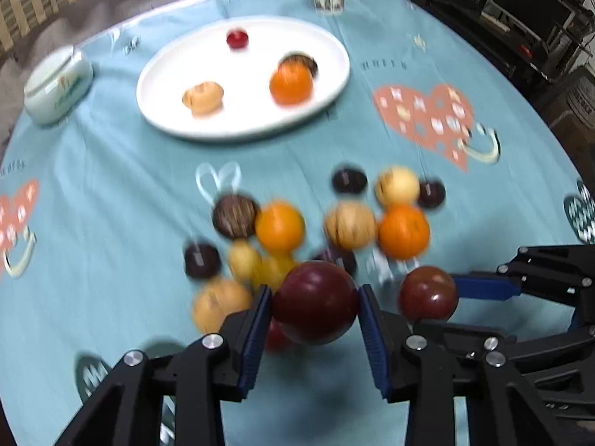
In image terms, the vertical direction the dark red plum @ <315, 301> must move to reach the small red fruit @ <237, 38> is up.
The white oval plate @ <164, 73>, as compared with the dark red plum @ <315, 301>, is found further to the left in the image.
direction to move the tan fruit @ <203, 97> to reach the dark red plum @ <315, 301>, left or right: right
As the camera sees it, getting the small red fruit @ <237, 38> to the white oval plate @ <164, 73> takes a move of 8.9 cm to the left, 5.8 cm down and 2.5 cm back.
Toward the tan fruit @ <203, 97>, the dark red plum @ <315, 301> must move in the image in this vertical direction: up.
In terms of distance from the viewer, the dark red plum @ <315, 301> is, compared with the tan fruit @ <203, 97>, closer.
